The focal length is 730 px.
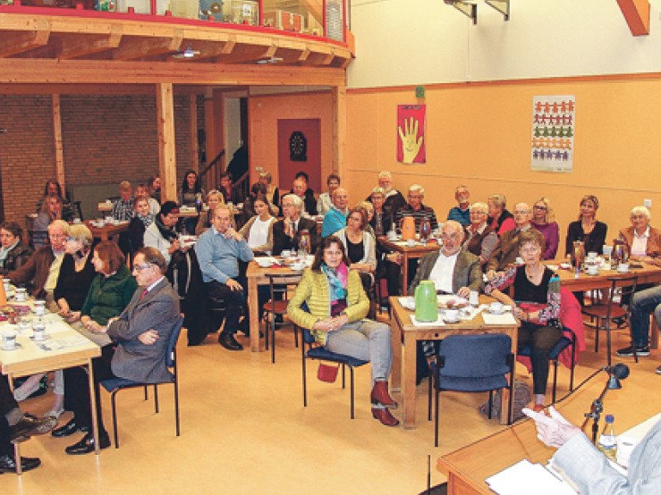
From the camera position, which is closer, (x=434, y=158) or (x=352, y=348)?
(x=352, y=348)

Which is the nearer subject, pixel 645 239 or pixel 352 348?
pixel 352 348

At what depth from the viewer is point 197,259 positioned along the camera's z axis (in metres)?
7.37

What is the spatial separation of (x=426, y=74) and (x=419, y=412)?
272 inches

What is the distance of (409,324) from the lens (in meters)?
5.18

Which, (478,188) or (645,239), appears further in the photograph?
(478,188)

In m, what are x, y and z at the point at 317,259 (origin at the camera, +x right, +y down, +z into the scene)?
(-0.11, 0.10, 5.96)

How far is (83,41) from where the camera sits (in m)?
8.79

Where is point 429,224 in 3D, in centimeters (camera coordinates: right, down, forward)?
(124, -29, 918)

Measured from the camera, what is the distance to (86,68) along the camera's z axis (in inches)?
378

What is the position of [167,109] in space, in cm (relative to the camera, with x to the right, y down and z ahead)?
(-231, -196, 1035)

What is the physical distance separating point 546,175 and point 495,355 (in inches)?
210

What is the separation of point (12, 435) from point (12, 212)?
10.4 m

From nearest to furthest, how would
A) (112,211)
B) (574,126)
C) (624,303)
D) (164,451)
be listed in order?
(164,451), (624,303), (574,126), (112,211)

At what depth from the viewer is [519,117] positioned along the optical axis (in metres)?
10.0

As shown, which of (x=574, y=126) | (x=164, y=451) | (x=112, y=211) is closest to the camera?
(x=164, y=451)

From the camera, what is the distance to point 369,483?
4.73 m

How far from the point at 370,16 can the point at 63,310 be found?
8.21 meters

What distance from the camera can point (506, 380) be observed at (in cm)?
519

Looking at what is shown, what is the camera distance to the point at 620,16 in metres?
8.67

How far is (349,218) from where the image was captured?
7.54 metres

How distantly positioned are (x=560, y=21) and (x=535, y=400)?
5.63 metres

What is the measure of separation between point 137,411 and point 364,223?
10.3 ft
